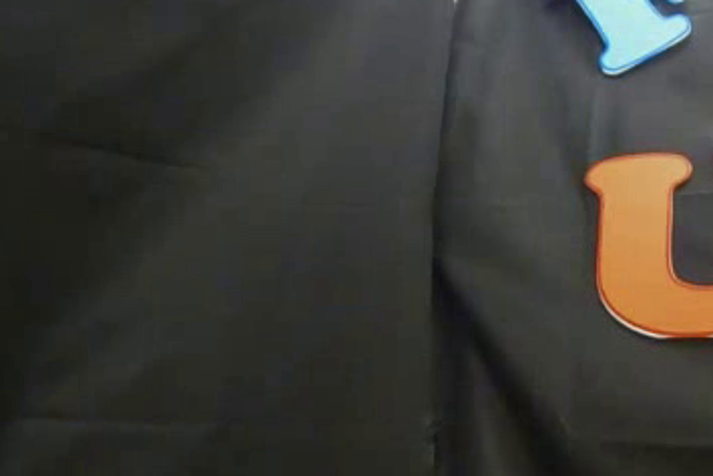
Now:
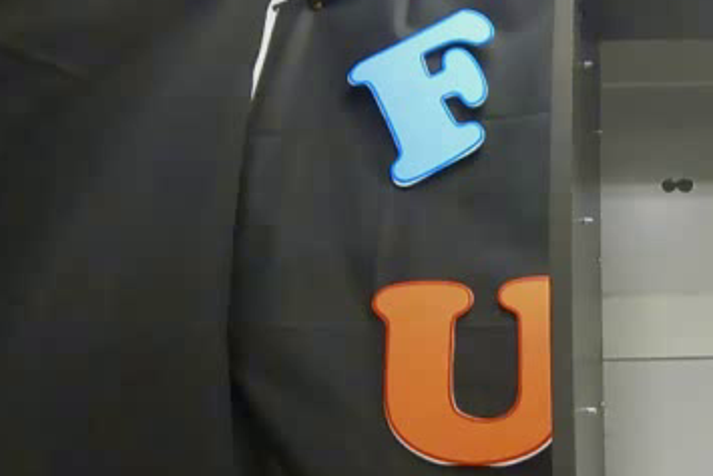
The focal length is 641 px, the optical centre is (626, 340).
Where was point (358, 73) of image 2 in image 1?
out of view
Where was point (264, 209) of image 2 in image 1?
[470, 100]
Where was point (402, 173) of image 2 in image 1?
[611, 63]
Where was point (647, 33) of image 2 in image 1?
out of view
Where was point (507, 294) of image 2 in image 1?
out of view
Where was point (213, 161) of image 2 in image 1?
[417, 55]
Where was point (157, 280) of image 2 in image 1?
[358, 155]
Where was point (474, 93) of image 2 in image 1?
out of view
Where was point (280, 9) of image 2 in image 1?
out of view
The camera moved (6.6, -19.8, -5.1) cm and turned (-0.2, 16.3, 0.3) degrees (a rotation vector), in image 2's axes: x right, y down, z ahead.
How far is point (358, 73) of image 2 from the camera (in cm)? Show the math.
In image 1: out of view, so can't triangulate
Depth by eye ≈ 93.4 cm
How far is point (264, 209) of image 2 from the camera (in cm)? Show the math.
In image 1: (470, 100)
Lens distortion: too large to triangulate
Depth by eye ≈ 87.0 cm
